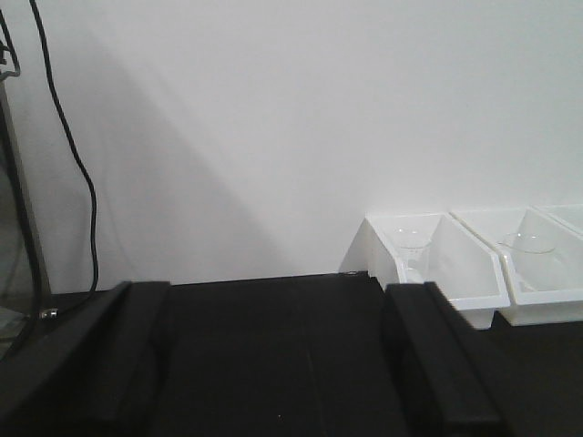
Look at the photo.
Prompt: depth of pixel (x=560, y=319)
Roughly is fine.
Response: Roughly 69 centimeters

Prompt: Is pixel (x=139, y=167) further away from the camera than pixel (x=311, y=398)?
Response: Yes

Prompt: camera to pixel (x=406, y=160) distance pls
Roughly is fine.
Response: Roughly 81 centimeters

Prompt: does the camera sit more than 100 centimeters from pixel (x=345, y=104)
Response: No

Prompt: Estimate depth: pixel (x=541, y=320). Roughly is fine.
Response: Roughly 68 centimeters

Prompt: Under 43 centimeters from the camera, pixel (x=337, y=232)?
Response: No

